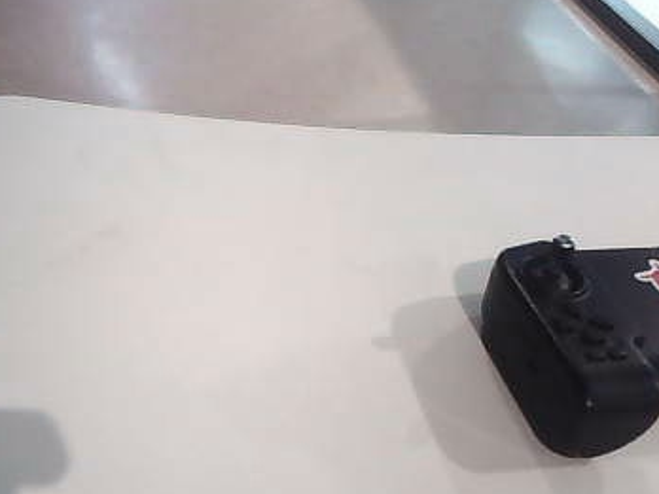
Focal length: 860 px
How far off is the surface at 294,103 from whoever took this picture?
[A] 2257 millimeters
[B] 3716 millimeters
A

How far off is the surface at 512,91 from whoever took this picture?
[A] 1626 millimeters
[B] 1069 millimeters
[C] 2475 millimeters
C

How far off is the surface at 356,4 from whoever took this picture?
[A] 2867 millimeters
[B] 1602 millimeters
A

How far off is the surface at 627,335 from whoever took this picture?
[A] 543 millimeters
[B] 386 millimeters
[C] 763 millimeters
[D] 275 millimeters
B

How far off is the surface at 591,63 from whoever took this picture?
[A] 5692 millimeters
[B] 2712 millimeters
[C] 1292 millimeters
B

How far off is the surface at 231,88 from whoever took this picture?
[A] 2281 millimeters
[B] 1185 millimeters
A

